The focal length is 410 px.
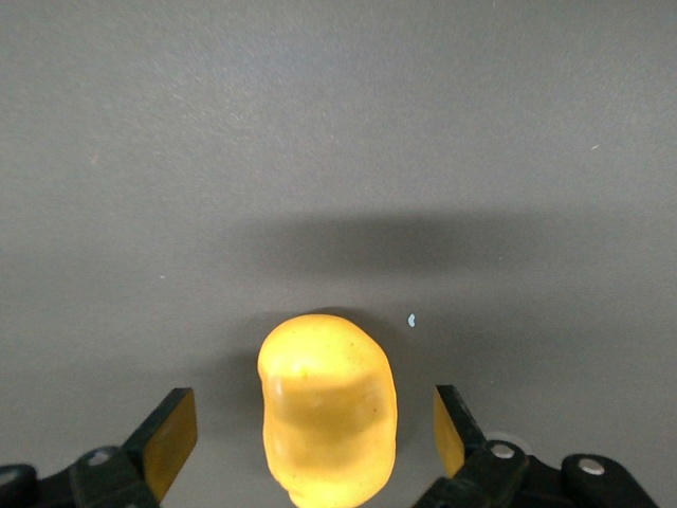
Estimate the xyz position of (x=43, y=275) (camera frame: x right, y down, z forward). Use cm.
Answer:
(-14.6, 0.8, 19.9)

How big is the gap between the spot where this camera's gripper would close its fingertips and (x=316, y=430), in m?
0.009

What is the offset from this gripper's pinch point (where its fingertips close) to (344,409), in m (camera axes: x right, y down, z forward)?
(0.011, 0.000, 0.004)

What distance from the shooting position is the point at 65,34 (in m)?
0.179

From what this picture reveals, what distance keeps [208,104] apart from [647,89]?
20.5 centimetres

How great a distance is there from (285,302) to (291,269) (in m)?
0.017

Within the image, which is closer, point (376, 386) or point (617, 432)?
point (376, 386)

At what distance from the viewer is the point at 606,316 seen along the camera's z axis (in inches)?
8.37

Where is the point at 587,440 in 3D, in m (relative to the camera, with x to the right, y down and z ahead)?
(0.137, 0.102, 0.227)

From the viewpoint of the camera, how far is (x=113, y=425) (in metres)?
0.216

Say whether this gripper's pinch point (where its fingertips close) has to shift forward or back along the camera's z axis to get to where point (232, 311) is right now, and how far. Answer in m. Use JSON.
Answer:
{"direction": "forward", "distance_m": 0.042}

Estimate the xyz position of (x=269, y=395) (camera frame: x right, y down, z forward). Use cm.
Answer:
(-3.1, 5.9, 17.6)

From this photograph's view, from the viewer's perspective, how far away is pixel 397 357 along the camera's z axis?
8.41 inches

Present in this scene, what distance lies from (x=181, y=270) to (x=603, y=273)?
0.698 ft

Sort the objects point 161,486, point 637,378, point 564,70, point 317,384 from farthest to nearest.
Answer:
point 637,378 → point 564,70 → point 317,384 → point 161,486

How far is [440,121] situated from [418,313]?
0.094m

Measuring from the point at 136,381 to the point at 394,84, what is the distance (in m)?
0.196

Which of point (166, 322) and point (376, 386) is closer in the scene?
point (376, 386)

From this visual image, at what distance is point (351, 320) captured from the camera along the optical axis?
0.684 ft

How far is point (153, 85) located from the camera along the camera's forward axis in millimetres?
184

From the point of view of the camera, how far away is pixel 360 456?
0.172 meters

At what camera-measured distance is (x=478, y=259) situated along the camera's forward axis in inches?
8.05

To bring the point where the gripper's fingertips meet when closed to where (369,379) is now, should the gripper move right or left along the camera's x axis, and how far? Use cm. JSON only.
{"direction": "right", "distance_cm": 2.2}

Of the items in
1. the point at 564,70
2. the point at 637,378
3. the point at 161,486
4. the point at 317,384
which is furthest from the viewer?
the point at 637,378

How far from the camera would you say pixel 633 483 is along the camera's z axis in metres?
0.092

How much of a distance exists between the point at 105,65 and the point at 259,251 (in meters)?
0.107
